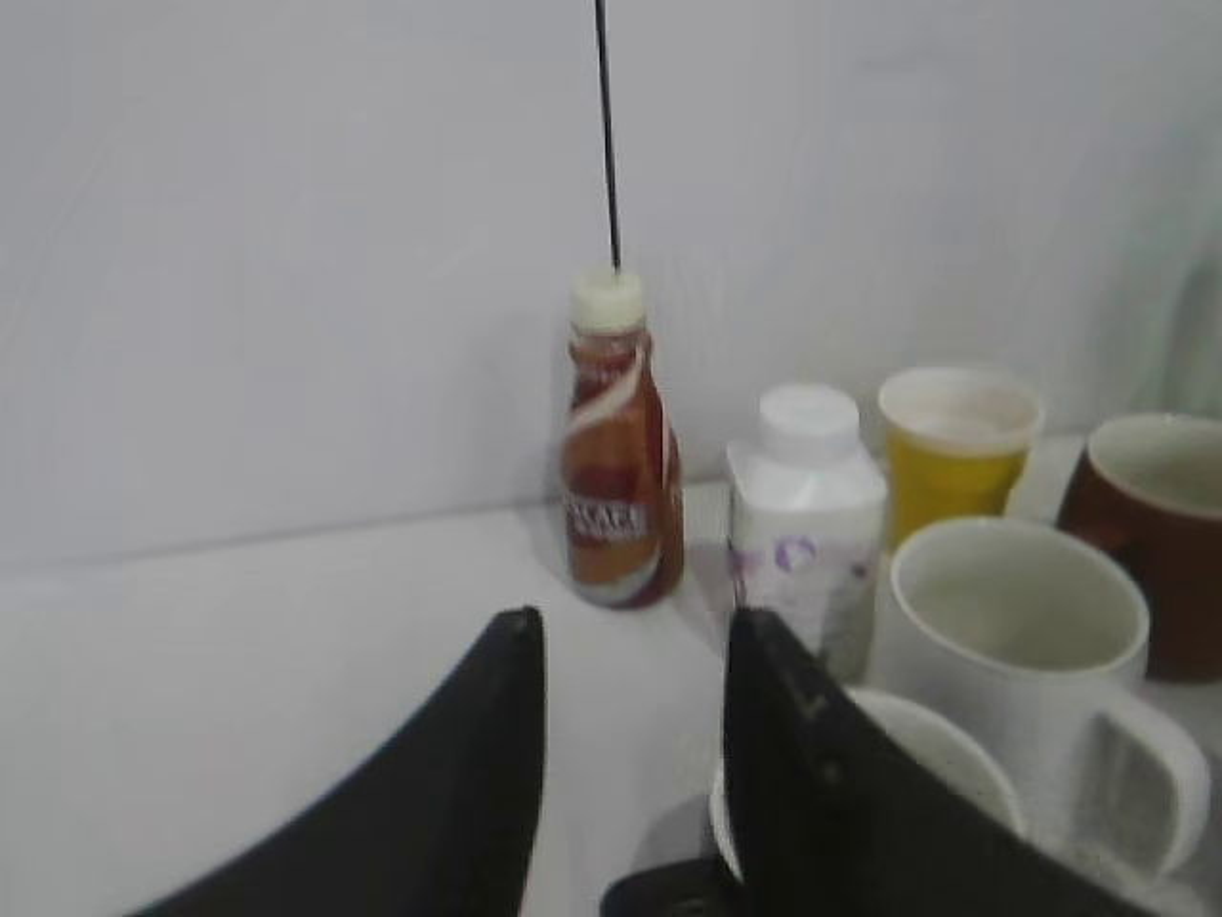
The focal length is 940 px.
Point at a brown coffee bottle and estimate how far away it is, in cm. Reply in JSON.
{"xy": [621, 472], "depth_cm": 41.3}
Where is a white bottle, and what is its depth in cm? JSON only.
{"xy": [808, 488], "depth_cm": 36.0}
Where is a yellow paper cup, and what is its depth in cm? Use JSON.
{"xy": [961, 425], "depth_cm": 44.8}
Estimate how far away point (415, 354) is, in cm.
48.1
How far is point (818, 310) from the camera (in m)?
0.51
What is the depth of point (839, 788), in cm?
7.8
